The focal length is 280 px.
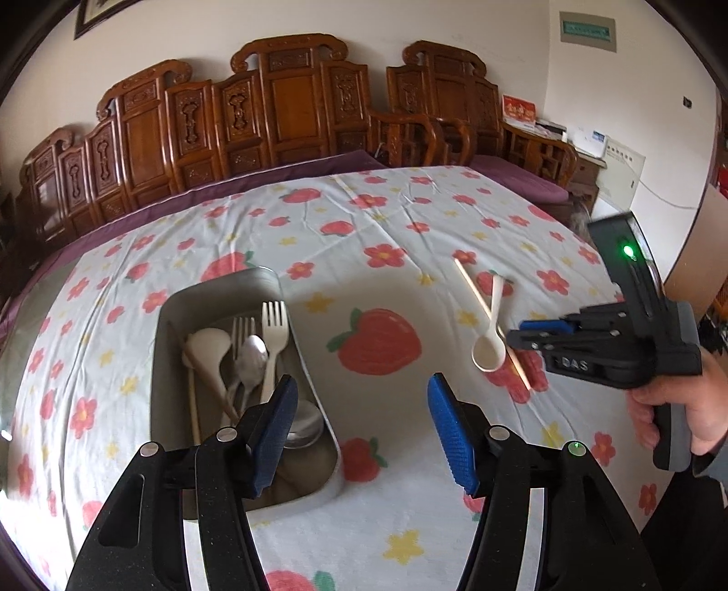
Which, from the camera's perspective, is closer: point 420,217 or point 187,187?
point 420,217

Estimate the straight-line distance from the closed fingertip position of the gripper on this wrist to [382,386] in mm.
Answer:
97

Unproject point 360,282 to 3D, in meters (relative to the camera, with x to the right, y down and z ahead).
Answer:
(-0.004, -0.030, 0.314)

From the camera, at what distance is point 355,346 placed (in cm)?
25.2

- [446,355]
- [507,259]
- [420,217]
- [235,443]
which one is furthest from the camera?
[420,217]

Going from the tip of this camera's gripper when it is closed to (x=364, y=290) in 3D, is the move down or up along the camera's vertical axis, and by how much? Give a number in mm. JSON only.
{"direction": "up", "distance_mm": 56}

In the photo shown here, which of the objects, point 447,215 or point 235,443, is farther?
point 447,215

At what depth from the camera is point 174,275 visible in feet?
1.093

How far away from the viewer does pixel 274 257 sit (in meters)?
0.352

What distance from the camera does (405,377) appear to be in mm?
228

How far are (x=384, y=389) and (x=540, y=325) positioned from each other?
0.150 m

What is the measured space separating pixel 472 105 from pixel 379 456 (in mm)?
1626

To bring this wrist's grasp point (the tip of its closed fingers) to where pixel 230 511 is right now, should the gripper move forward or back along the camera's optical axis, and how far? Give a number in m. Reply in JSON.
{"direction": "back", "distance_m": 0.086}

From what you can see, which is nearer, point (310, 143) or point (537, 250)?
point (537, 250)

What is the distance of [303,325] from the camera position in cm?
26.9

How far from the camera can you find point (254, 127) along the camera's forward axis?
3.043 feet

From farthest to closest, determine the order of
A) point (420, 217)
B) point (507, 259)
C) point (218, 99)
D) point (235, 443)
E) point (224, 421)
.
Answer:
point (218, 99), point (420, 217), point (507, 259), point (224, 421), point (235, 443)

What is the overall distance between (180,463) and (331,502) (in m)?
0.129

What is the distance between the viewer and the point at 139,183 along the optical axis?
0.844 metres

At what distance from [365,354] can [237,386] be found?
0.114 metres

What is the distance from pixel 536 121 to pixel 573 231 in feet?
2.422

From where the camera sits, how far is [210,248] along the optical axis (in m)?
0.377

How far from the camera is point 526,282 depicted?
1.042 ft

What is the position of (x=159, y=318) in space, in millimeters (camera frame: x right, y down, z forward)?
(-182, 8, 201)

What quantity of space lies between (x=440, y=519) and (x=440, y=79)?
5.239 feet

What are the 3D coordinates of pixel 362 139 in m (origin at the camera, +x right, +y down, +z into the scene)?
(-0.004, -0.769, 1.098)

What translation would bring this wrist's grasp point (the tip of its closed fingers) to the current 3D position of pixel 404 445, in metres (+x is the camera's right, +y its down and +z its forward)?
(0.030, 0.064, 0.055)
